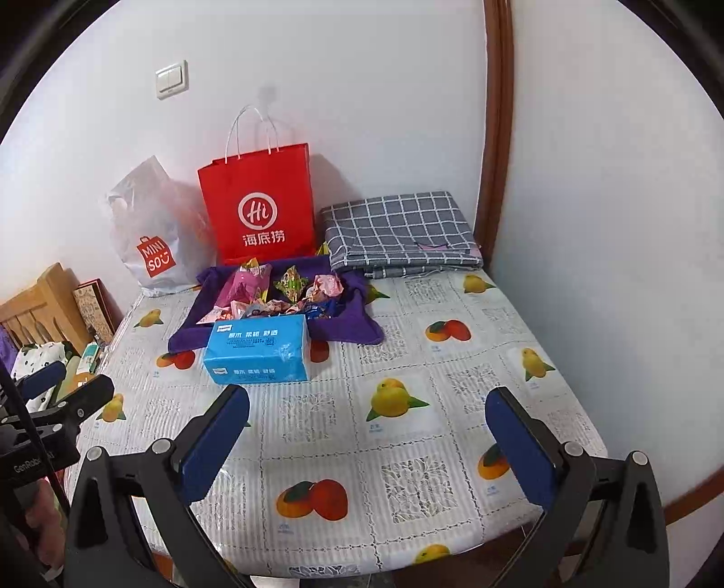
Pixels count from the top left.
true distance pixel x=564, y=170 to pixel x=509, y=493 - 586mm.
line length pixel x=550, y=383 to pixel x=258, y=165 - 651mm.
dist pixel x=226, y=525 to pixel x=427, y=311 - 474mm.
